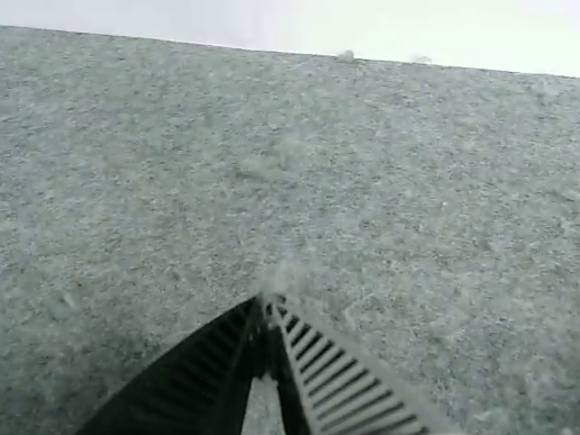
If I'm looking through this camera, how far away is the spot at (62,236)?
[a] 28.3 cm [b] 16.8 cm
[a]
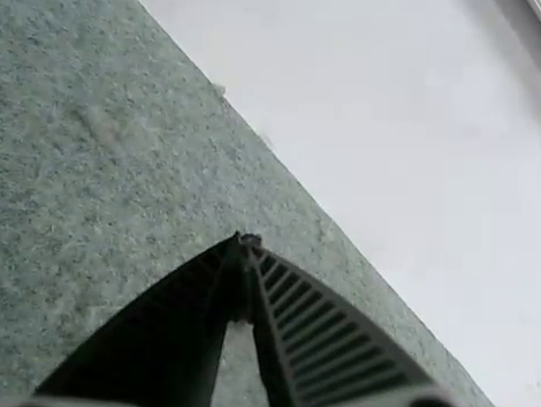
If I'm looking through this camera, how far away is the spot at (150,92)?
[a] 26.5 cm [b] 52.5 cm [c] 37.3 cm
[c]
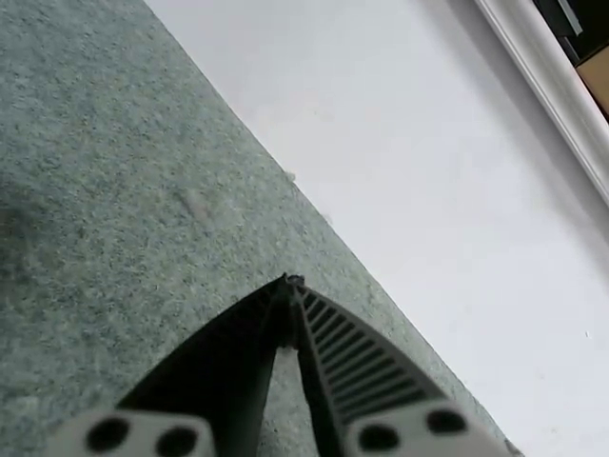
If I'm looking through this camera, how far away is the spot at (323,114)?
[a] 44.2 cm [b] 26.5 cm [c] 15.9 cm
[a]
